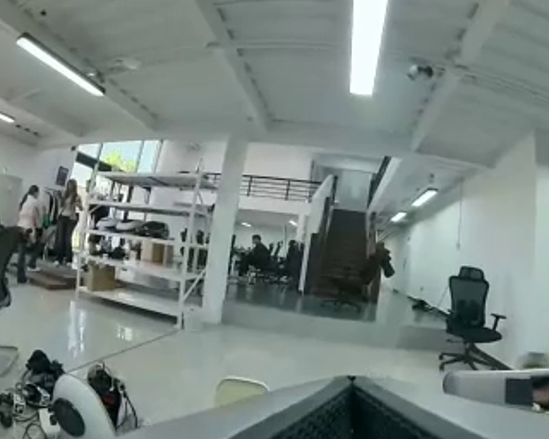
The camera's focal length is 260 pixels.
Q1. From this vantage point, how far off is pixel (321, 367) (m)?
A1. About 2.12 meters.

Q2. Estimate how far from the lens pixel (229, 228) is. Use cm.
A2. About 347 centimeters.

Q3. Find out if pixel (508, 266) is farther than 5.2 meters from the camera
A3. No.

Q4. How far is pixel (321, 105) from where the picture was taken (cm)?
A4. About 299 centimeters.

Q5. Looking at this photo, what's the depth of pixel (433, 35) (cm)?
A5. About 156 centimeters.

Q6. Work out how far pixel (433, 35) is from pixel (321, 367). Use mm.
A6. About 2996 millimeters.

